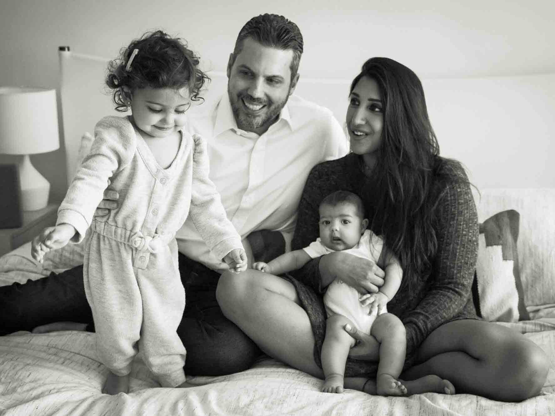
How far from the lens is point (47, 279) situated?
6.35 ft

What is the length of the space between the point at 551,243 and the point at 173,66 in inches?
53.2

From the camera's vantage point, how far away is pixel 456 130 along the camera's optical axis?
2.57 meters

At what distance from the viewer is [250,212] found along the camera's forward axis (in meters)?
2.01

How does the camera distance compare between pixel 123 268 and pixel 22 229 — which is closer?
pixel 123 268

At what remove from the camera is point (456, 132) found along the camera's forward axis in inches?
101

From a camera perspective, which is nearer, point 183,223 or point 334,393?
point 334,393

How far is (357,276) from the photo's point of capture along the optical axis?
1.67 m

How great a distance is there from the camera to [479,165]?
2.61 m

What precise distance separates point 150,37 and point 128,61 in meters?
0.09

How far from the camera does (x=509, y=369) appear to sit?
4.79 feet

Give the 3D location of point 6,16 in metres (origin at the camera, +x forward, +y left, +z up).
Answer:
(3.02, 1.27, 0.90)

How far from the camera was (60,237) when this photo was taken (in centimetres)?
130

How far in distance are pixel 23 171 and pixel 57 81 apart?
0.51 metres

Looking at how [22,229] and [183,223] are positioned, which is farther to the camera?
[22,229]

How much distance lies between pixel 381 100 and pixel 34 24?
196cm

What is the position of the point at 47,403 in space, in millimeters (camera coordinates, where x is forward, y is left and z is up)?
(1402, 500, -427)

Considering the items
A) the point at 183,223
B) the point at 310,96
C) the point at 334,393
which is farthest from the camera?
the point at 310,96

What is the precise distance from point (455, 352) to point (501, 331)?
0.12m

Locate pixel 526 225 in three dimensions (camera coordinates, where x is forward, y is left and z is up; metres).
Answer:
(2.11, -0.81, -0.06)

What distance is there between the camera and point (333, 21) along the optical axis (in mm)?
2854

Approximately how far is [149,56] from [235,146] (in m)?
0.59

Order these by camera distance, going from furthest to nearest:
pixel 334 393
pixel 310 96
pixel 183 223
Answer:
pixel 310 96
pixel 183 223
pixel 334 393
